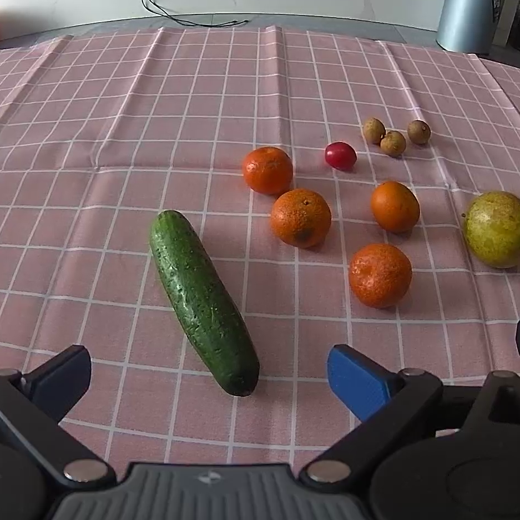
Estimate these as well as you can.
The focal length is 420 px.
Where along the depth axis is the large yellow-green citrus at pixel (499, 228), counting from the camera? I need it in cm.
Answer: 26.9
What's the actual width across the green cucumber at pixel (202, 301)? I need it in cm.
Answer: 3.8
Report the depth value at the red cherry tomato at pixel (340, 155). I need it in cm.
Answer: 36.8
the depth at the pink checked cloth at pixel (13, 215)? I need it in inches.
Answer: 14.8
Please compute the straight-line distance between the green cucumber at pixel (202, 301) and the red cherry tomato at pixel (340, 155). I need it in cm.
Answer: 20.3
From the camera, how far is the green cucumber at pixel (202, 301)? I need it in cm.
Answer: 26.8
